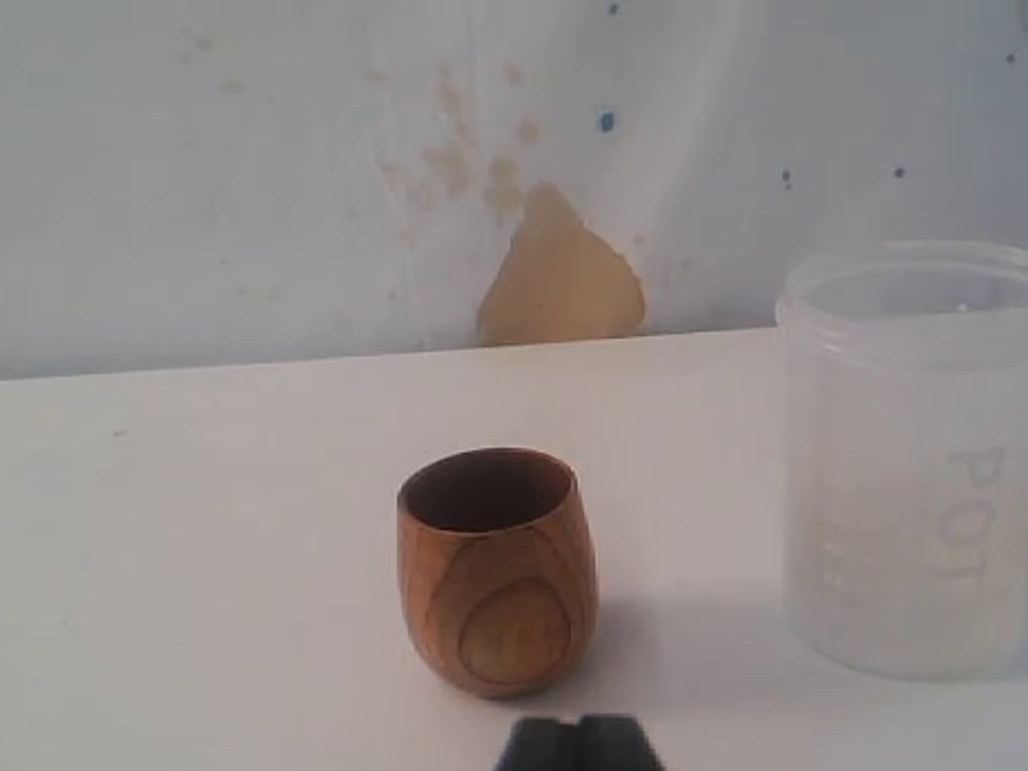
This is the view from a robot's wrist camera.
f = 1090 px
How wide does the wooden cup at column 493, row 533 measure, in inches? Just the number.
2.8
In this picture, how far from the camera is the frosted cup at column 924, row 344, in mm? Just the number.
349
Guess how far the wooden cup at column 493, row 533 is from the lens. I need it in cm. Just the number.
36.9
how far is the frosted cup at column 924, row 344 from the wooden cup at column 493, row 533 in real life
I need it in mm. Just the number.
152
